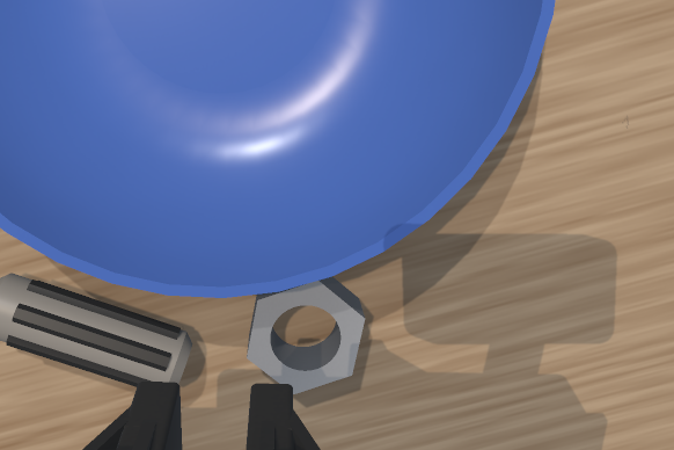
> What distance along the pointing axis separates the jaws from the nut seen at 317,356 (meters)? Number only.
0.091
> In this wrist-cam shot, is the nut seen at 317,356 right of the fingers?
Yes
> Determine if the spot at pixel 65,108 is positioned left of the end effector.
Yes
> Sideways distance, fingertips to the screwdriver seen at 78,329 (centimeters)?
left: 4.8
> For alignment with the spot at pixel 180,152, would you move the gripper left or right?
left
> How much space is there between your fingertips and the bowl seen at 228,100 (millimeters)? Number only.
110
